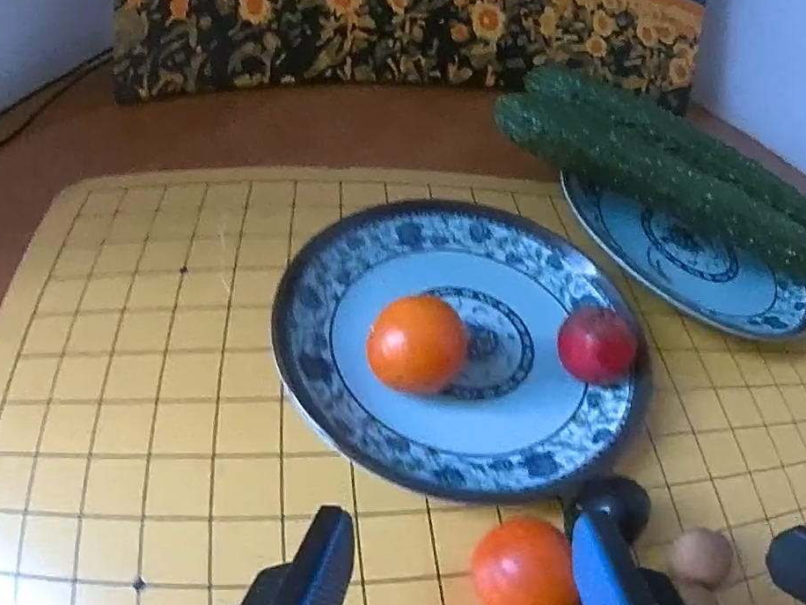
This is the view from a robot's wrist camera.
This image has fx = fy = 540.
If a report wrongly lists one of the orange fruit at (416, 347) or the blue-patterned plate at (514, 431) as the larger, which one does it list?
the orange fruit
After a vertical flip (top swapped with bottom), which half of the image would the part of the yellow grid board at (132, 466) be in, left or right?
left
